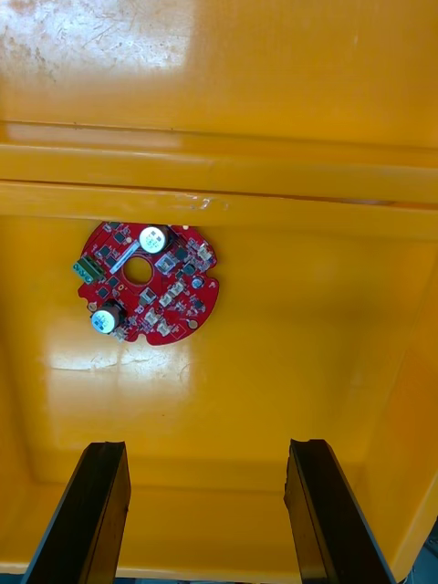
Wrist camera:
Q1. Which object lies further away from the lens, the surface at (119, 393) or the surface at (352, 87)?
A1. Probably the surface at (119, 393).

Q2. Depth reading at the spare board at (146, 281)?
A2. I'd estimate 238 millimetres.

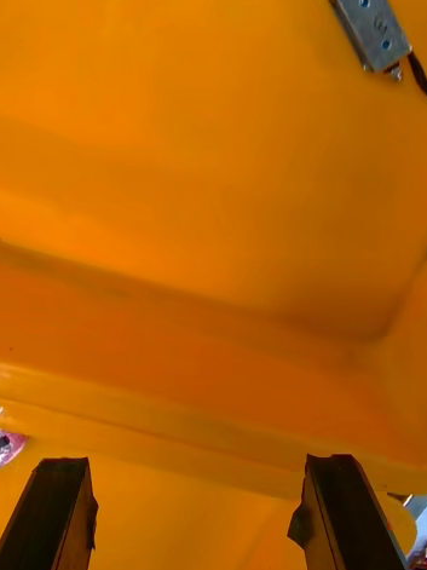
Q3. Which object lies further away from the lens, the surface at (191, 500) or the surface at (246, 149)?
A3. Probably the surface at (191, 500).

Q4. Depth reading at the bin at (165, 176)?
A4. I'd estimate 190 millimetres.

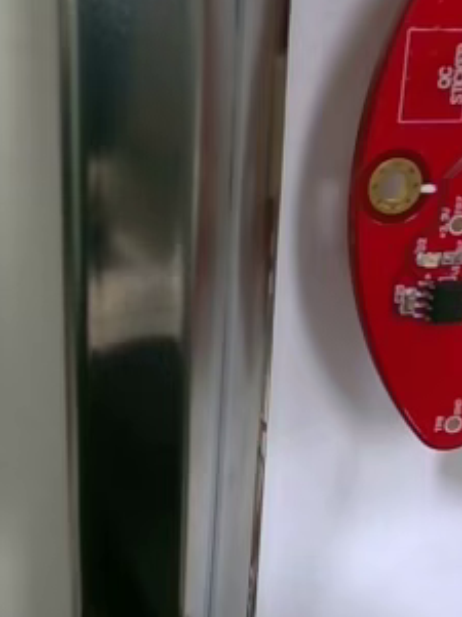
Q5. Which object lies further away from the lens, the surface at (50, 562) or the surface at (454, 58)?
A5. Probably the surface at (50, 562).

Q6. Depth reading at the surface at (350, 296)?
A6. I'd estimate 138 millimetres.

